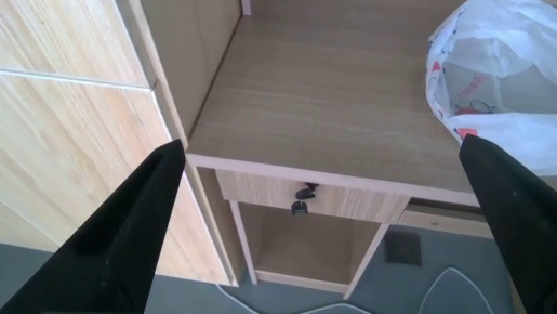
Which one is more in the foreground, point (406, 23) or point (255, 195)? point (255, 195)
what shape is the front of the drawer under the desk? a wide, flat rectangle
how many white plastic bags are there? there's one white plastic bag.
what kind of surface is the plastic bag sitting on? it's sitting on a wooden desk top.
